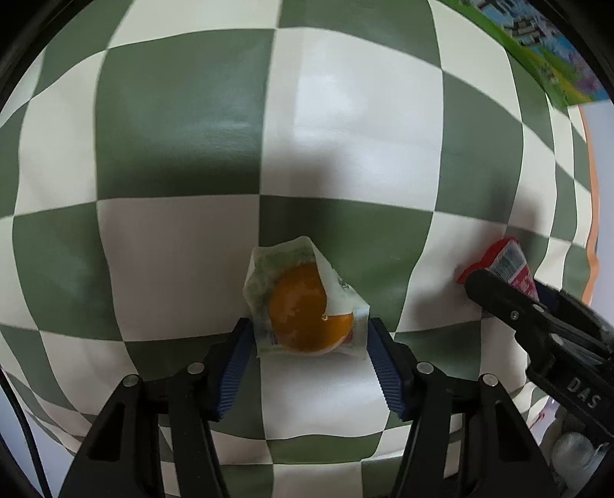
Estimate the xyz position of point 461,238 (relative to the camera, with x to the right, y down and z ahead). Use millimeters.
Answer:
(86, -11, 115)

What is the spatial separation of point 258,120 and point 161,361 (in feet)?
0.458

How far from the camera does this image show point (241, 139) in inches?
3.47

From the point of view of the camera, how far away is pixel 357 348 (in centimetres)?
11.7

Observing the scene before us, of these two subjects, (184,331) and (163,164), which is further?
(184,331)

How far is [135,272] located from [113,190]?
0.143ft

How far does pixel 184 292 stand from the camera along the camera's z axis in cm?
10.3

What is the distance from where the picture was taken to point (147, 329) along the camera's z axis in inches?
4.10

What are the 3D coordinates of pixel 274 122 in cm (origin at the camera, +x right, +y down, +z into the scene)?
(-1.5, -5.7, 8.6)

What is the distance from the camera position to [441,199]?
0.349ft

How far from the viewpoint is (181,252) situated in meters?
0.097

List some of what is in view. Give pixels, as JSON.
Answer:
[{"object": "red packet", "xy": [507, 264]}, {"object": "orange round snack", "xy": [303, 310]}]

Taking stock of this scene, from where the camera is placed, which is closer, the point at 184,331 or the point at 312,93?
the point at 312,93

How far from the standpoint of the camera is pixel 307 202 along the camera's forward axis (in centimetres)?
10.1

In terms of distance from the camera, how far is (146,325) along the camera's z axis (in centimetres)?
10.4

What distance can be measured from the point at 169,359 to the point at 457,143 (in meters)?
0.203

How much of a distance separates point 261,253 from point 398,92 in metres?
0.103
